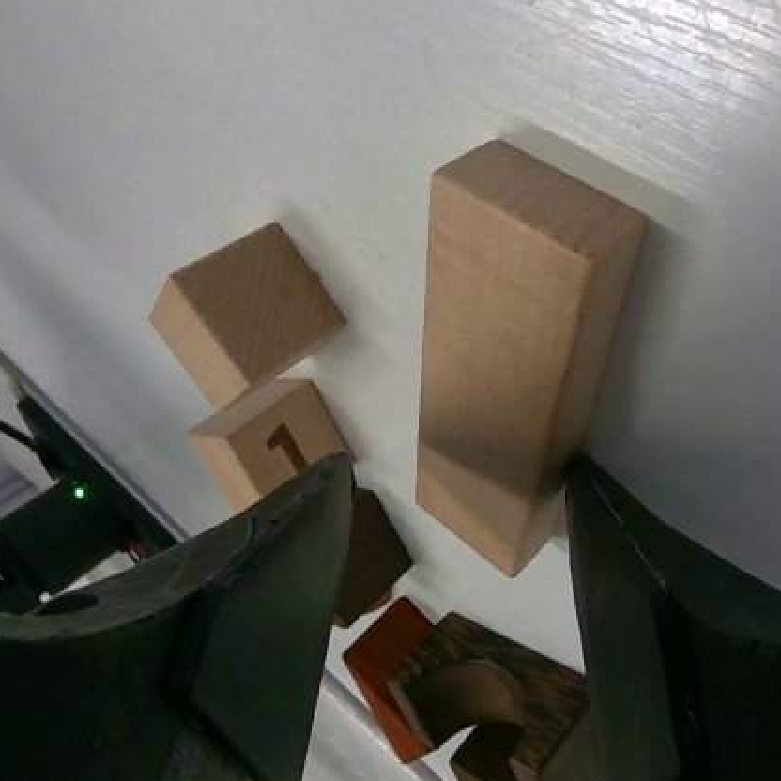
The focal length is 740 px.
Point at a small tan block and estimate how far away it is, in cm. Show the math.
Position in the image: (246, 310)
Endpoints: (176, 356), (309, 268)
Apparent size = √((309 - 176)² + (356 - 268)²) = 159 px
Real size ≈ 3.8 cm
Depth = focal length · real size / apparent size = 740 · 3.8 / 159 = 17.7 cm
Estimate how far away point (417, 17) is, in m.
0.113
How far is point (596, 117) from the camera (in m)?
0.102
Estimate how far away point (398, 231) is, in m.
0.145
